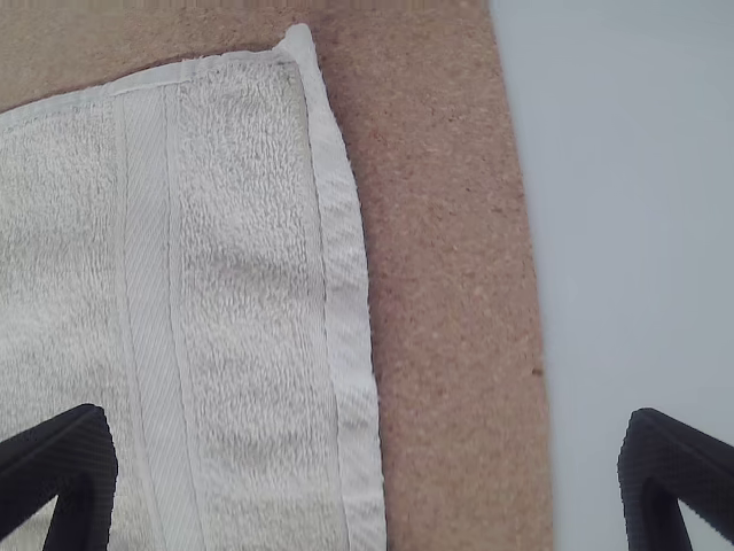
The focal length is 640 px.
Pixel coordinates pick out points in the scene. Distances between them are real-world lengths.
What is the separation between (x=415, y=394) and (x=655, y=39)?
0.540ft

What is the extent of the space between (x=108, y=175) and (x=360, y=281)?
0.342 ft

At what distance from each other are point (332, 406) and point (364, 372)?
16mm

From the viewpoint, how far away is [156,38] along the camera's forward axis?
0.719 ft

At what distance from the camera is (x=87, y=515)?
3.38 inches

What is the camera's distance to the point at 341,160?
0.666ft

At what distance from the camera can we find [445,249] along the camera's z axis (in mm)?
208

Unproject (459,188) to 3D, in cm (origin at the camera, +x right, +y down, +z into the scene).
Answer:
(2.8, -3.4, 20.9)

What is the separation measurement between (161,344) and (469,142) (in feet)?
0.418

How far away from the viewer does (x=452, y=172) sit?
0.209 m

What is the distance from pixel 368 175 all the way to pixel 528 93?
64 mm

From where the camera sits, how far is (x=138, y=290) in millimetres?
211

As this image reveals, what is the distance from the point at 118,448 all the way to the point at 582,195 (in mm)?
189

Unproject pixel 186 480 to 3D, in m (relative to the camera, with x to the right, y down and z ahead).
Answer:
(-0.068, 0.068, 0.208)

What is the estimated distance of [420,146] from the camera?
0.210m

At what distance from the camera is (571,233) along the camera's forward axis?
20.7 cm

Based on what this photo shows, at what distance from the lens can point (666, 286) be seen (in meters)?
0.203

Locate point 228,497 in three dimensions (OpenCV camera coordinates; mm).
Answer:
(-51, 73, 206)
